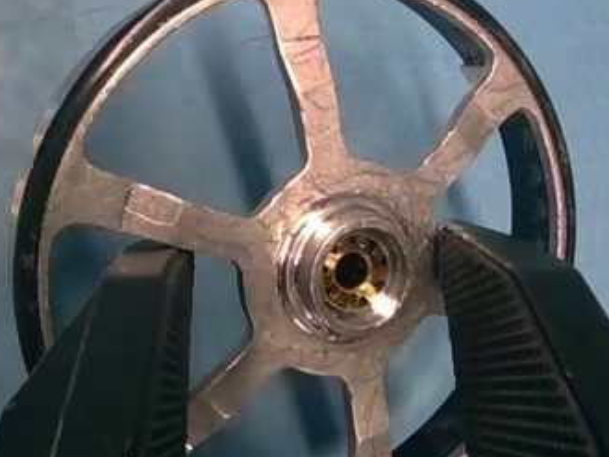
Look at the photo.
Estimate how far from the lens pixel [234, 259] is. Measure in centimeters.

9.3

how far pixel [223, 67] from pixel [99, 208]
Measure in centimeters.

5.7

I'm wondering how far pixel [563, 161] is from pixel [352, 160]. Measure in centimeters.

3.4

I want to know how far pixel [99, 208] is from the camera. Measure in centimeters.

8.7

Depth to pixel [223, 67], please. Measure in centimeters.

13.5

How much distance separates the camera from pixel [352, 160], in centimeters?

9.7

